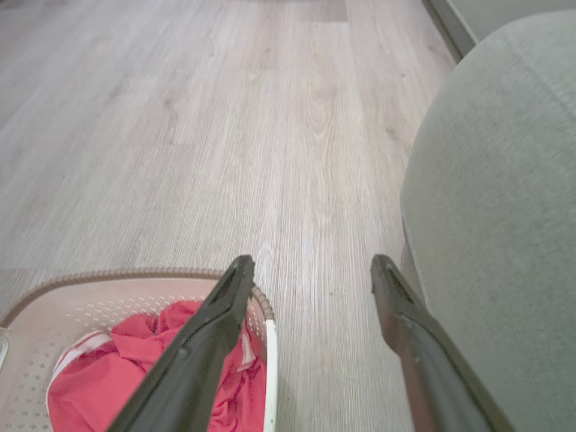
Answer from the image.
What distance is the point at (129, 309) from the camera at (cm)? Answer in JSON.
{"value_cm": 37.8}

Estimate the camera's range to the point at (462, 303). Answer in cm. Answer in JSON.
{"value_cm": 25.3}

The point at (202, 358) is it farther from camera than the point at (216, 113)? Answer in JSON.
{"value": false}

depth of the point at (437, 153)
Answer in cm. Answer in JSON.
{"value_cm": 29.7}

Which has more distance from the camera: the point at (59, 347) or the point at (171, 75)? Answer in JSON.
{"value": "point at (171, 75)"}

Compute the norm of the vector from the point at (129, 309) to the point at (59, 347). Answer in cm. Answer in JSON.
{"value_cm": 9.1}

